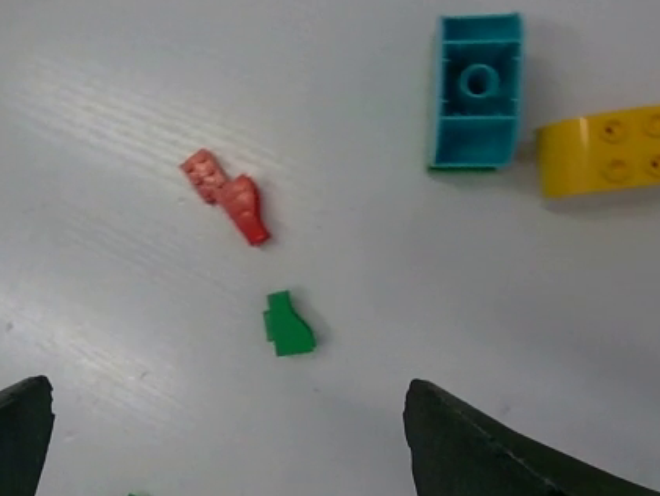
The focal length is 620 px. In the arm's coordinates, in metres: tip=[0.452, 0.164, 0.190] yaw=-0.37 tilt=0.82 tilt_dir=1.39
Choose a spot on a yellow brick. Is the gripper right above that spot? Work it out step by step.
Yellow brick: at (615, 149)
Going straight down, the gripper lands at: (303, 331)
Gap right in the image ≈ 0.130 m
Gap up in the image ≈ 0.079 m
Image right, in the arm's axes = (cos(yaw), sin(yaw)) = (cos(-0.37), sin(-0.37)) = (0.932, -0.362)
Image up, in the arm's axes = (-sin(yaw), cos(yaw)) = (0.362, 0.932)
Move = gap right · image right + gap up · image up = 0.130 · (0.932, -0.362) + 0.079 · (0.362, 0.932) = (0.150, 0.027) m
New position = tip + move = (0.452, 0.164) + (0.150, 0.027) = (0.602, 0.191) m
Distance to move = √(0.150² + 0.027²) = 0.152 m
Lined up (within 0.02 m)? 0.152 ≥ 0.02, so no
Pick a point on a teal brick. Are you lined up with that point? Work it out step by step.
Teal brick: at (474, 94)
Going straight down, the gripper lands at: (303, 331)
Gap right in the image ≈ 0.074 m
Gap up in the image ≈ 0.104 m
Image right, in the arm's axes = (cos(yaw), sin(yaw)) = (cos(-0.37), sin(-0.37)) = (0.932, -0.362)
Image up, in the arm's axes = (-sin(yaw), cos(yaw)) = (0.362, 0.932)
Move = gap right · image right + gap up · image up = 0.074 · (0.932, -0.362) + 0.104 · (0.362, 0.932) = (0.107, 0.070) m
New position = tip + move = (0.452, 0.164) + (0.107, 0.070) = (0.559, 0.234) m
Distance to move = √(0.107² + 0.070²) = 0.128 m
Lined up (within 0.02 m)? 0.128 ≥ 0.02, so no
